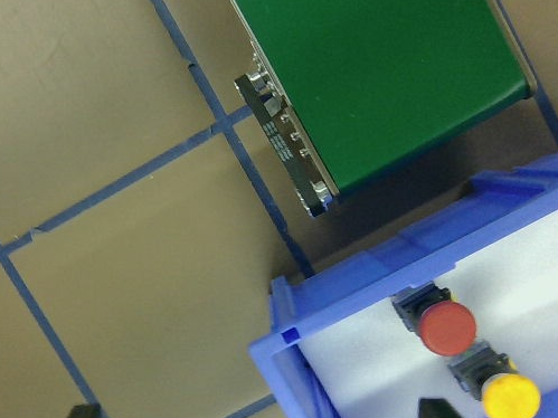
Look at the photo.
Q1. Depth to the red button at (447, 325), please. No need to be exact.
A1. Roughly 0.41 m.

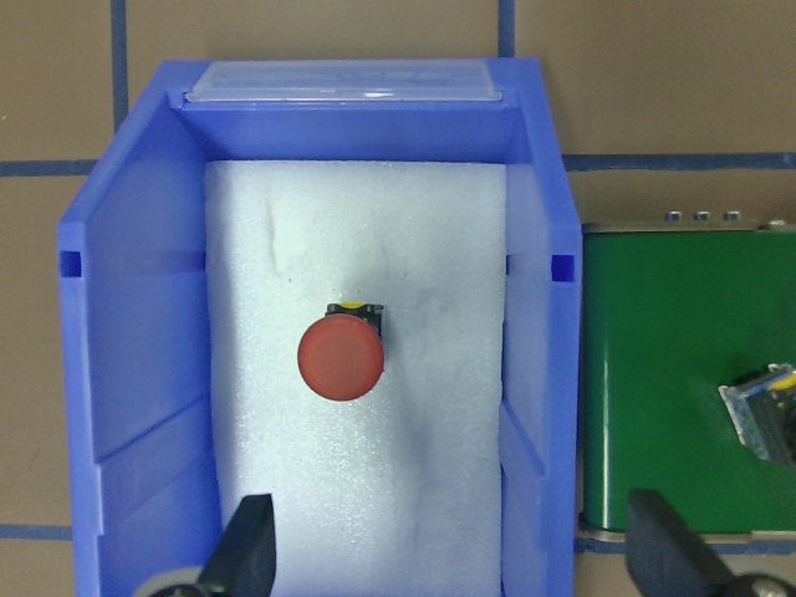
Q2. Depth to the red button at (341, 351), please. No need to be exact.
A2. Roughly 0.25 m.

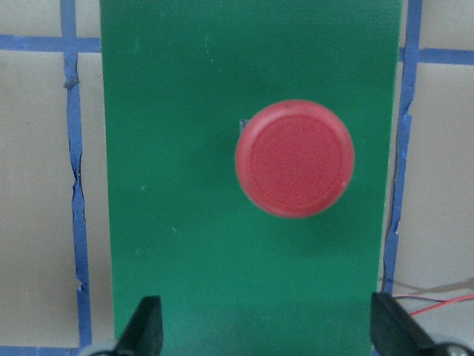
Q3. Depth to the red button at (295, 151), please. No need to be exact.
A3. Roughly 0.15 m.

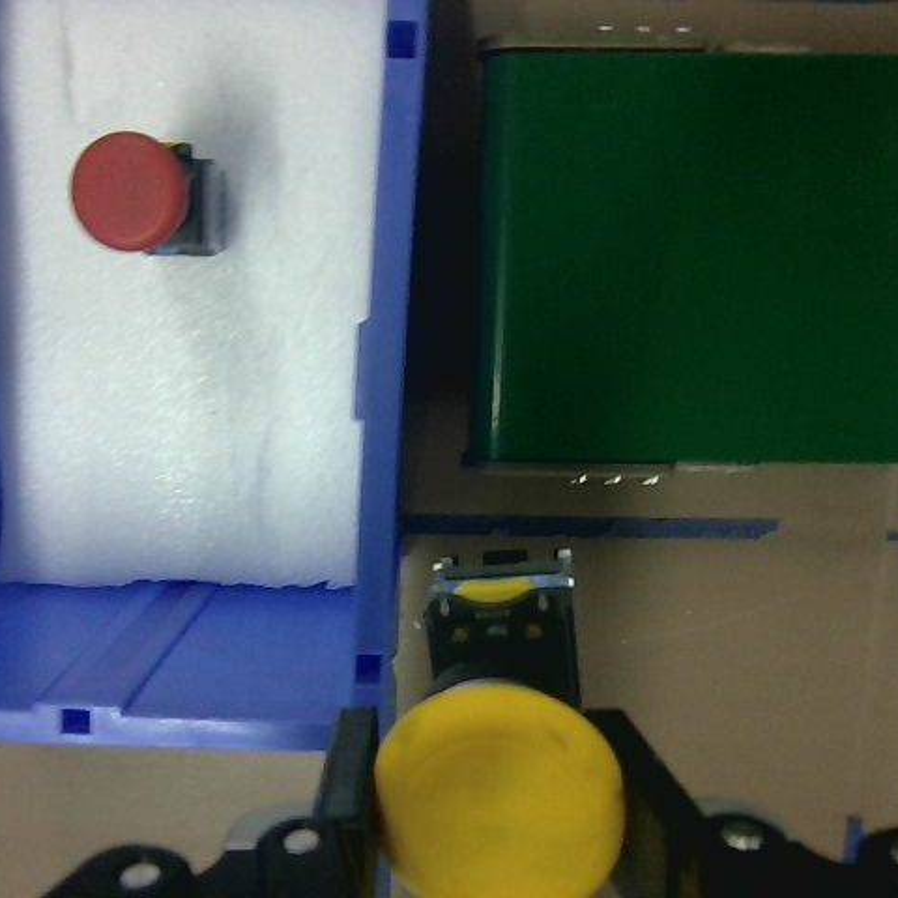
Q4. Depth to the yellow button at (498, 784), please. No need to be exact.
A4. Roughly 0.13 m.

